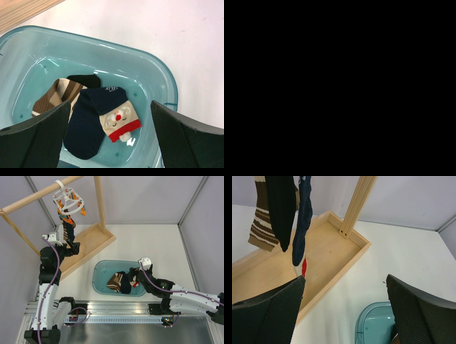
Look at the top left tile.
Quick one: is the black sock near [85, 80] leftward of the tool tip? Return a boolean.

true

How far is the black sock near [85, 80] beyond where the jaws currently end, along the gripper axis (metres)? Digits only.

0.122

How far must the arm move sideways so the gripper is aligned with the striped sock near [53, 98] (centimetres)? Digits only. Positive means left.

+11.3

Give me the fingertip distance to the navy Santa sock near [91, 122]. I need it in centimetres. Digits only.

13.1

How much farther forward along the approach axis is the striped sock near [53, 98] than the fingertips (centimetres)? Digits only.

7.3

